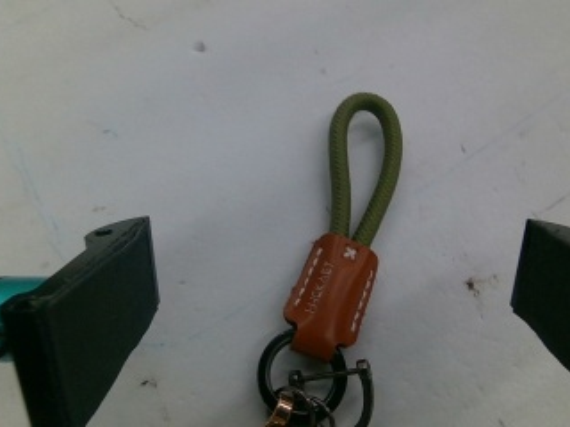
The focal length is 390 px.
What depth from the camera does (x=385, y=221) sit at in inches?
5.87

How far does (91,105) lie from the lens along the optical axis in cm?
17.0

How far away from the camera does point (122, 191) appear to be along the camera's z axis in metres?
0.153

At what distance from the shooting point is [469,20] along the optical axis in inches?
7.67

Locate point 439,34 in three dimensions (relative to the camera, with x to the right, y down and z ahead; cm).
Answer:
(7.7, -9.0, 19.1)

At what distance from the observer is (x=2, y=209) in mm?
150

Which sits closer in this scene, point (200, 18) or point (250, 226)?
point (250, 226)

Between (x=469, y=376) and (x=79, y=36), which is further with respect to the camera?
(x=79, y=36)

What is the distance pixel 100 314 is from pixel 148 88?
131 millimetres

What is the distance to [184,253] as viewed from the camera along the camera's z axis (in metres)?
0.143

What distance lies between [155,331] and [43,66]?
135mm

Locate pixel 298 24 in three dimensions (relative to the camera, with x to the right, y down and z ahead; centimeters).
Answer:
(0.7, -9.5, 19.2)

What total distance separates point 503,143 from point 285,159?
3.73 inches

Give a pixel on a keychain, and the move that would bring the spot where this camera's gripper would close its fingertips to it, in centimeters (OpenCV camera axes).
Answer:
(333, 294), offset (0.3, 1.8, 1.0)

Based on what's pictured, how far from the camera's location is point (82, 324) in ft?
0.211

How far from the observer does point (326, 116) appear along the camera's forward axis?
169mm

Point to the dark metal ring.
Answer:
(293, 374)

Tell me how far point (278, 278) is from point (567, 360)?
0.285 feet

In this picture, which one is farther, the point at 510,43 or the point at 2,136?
the point at 510,43
